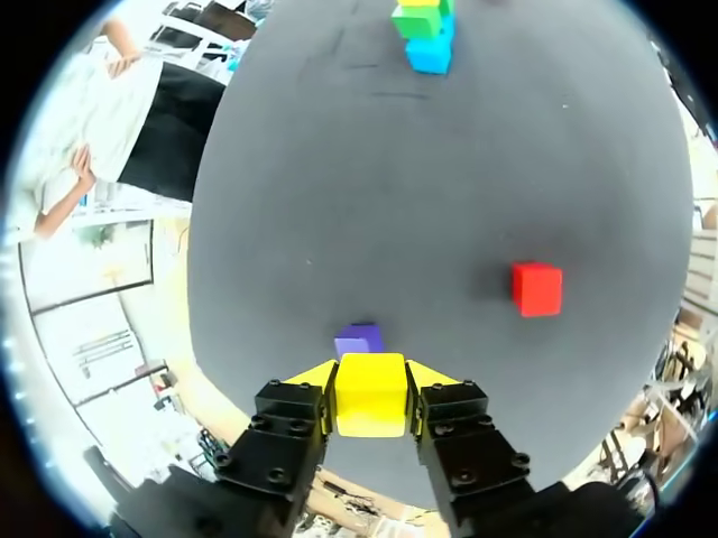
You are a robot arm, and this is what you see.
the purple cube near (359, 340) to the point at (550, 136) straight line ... 0.23 m.
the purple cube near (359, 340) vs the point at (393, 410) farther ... The purple cube near (359, 340).
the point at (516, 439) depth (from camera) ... 0.17 m.
